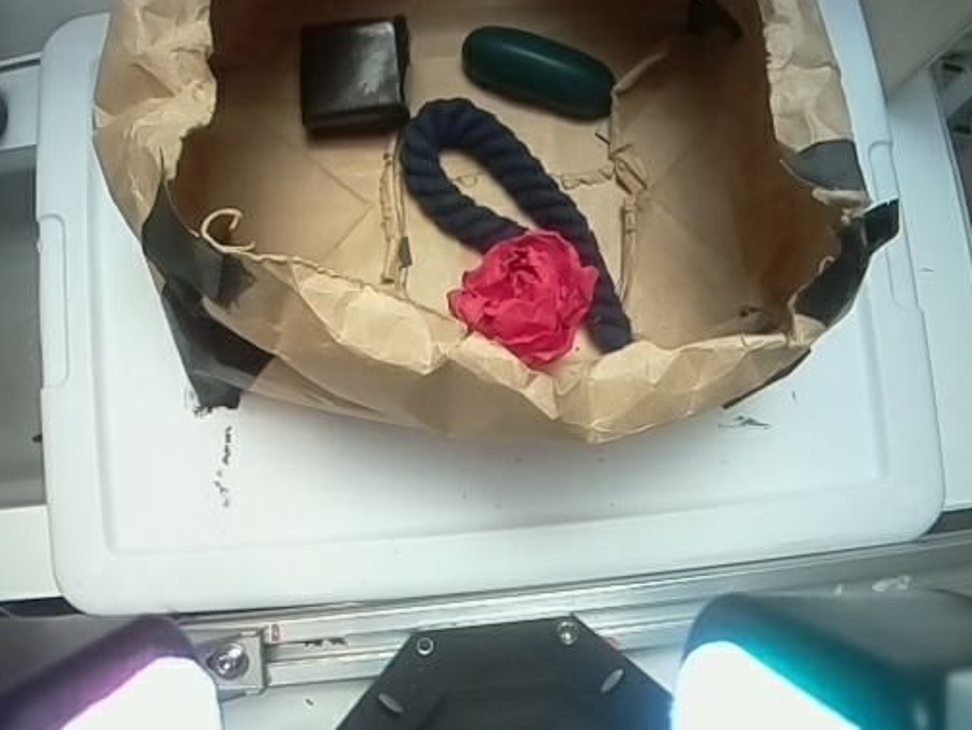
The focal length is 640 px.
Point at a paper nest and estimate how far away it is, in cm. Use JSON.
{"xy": [324, 326], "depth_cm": 17.0}
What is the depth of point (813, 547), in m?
0.27
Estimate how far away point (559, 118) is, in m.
0.28
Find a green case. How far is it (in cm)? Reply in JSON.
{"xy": [536, 70], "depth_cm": 27.4}
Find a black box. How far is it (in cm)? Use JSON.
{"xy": [355, 74], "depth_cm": 26.8}
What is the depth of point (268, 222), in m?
0.28
